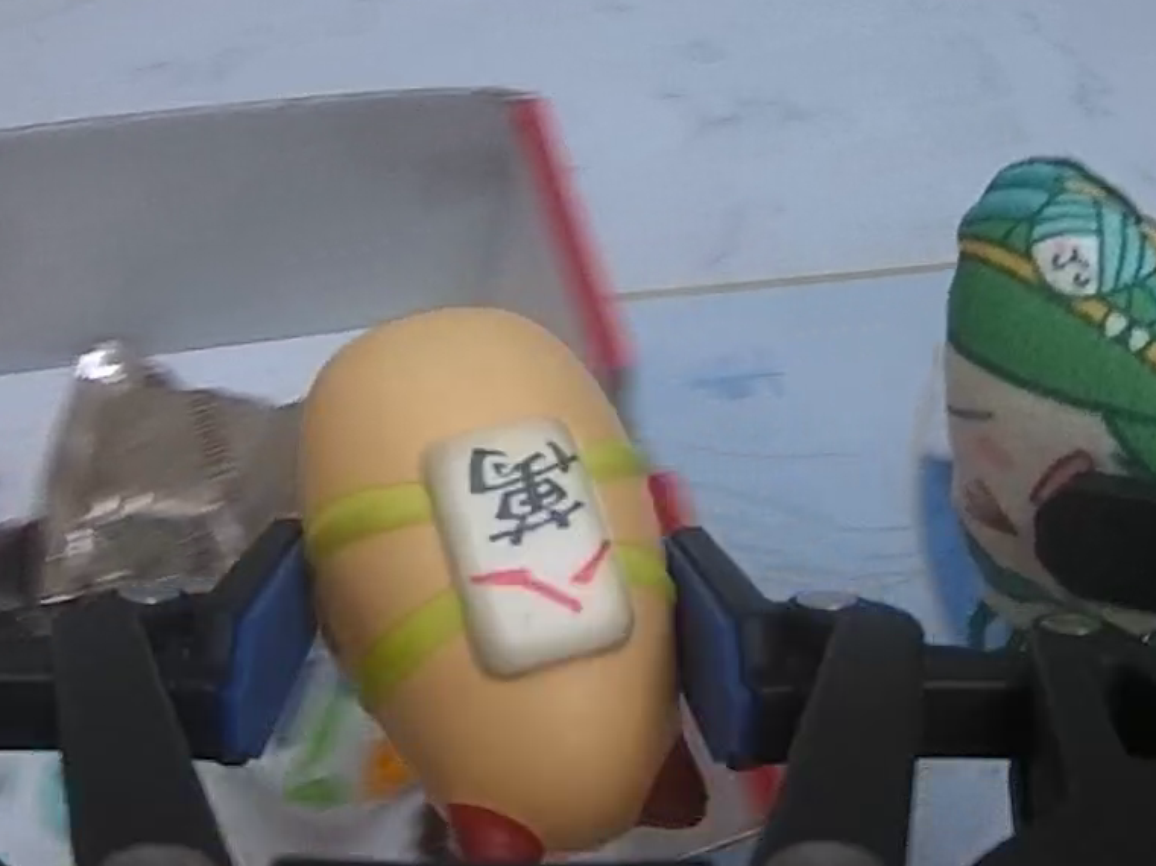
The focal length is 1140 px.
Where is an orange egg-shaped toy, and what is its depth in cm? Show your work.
Location: (482, 534)
Edges: (320, 616), (661, 551)
Size in pixels = √((661 − 320)² + (616 − 551)²) = 347 px
Real size ≈ 4.4 cm
Distance from the camera = focal length × real size / size in pixels = 1140 × 4.4 / 347 = 14.5 cm
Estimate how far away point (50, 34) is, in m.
0.455
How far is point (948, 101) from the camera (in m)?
0.515
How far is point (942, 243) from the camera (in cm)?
45.7
